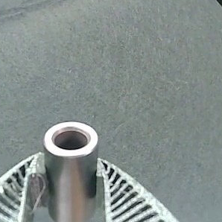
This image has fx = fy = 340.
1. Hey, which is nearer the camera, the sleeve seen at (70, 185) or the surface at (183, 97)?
The sleeve seen at (70, 185) is nearer.
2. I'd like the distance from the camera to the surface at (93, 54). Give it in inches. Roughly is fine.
Estimated at 13 in.
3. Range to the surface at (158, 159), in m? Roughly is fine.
Its depth is about 0.31 m.
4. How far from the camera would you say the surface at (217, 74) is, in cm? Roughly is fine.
It's 39 cm away.
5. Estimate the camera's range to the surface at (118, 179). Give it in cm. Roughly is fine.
I'd say 12 cm.
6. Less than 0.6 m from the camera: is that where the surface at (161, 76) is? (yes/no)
Yes.
